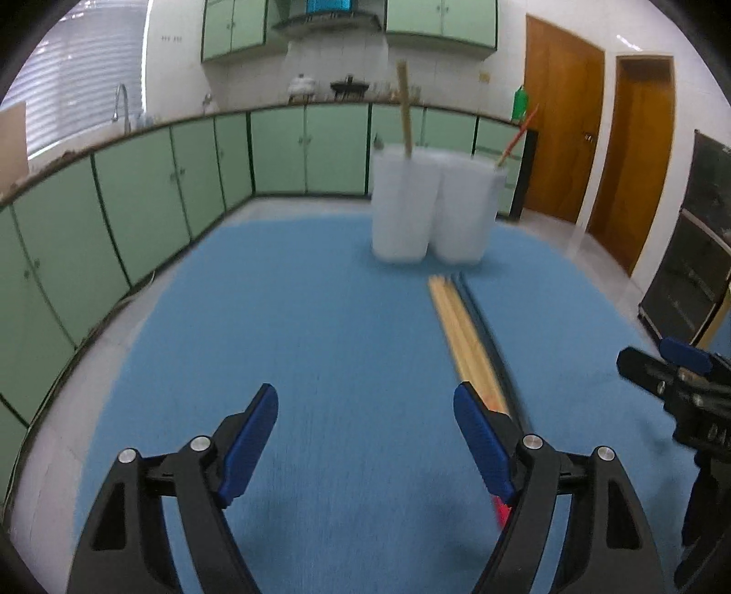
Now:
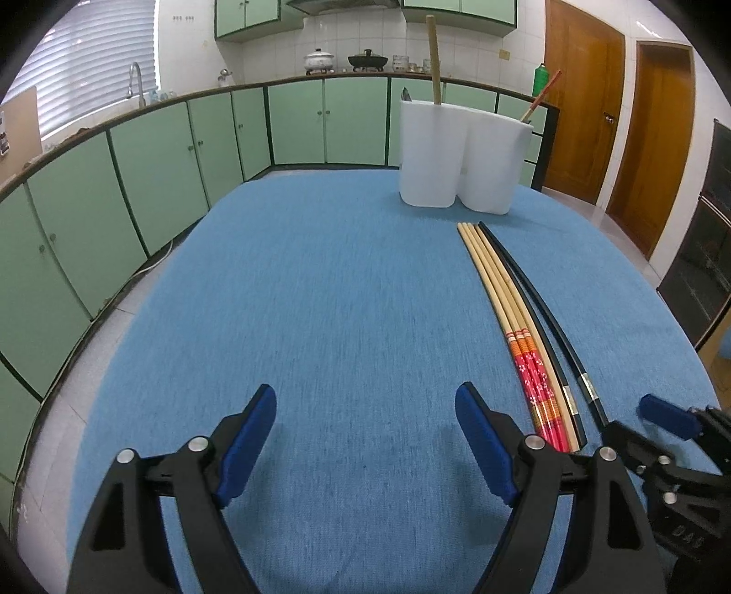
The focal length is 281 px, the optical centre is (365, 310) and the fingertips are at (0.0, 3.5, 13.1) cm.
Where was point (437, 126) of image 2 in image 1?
[408, 180]
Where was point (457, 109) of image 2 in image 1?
[429, 160]
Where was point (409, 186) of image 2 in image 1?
[380, 239]
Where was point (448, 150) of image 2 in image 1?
[420, 203]
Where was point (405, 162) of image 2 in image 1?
[376, 215]
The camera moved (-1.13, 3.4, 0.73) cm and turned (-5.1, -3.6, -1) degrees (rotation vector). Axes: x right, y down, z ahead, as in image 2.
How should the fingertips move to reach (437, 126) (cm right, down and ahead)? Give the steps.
Match in image 1: (408, 180)
Lens distortion: too large to triangulate
Depth by eye: about 23.1 cm
Right of the camera: about 7.3 cm
Down from the camera: about -18.5 cm
Offset = (right, down, depth) - fingertips = (7.3, -18.5, 23.1) - (0.0, 3.5, 13.1) = (7.3, -22.0, 10.0) cm
Between the fingers? no
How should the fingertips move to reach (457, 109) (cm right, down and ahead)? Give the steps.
Match in image 1: (429, 160)
Lens distortion: too large to triangulate
Depth by eye: about 21.5 cm
Right of the camera: about 9.1 cm
Down from the camera: about -20.0 cm
Offset = (right, down, depth) - fingertips = (9.1, -20.0, 21.5) - (0.0, 3.5, 13.1) = (9.1, -23.5, 8.4) cm
Between the fingers? no
